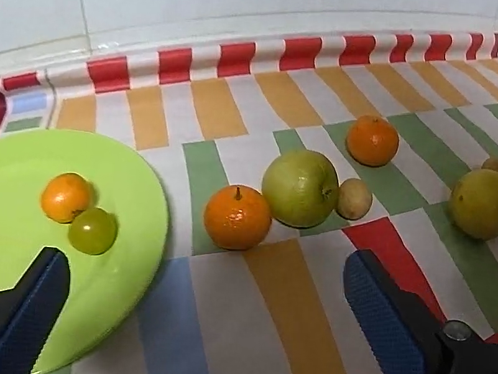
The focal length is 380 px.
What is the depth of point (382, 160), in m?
0.28
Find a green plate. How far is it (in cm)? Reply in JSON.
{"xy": [5, 176], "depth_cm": 28.2}
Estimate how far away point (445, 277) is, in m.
0.20
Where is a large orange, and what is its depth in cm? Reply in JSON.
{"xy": [236, 213], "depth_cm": 21.6}
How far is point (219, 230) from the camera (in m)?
0.22
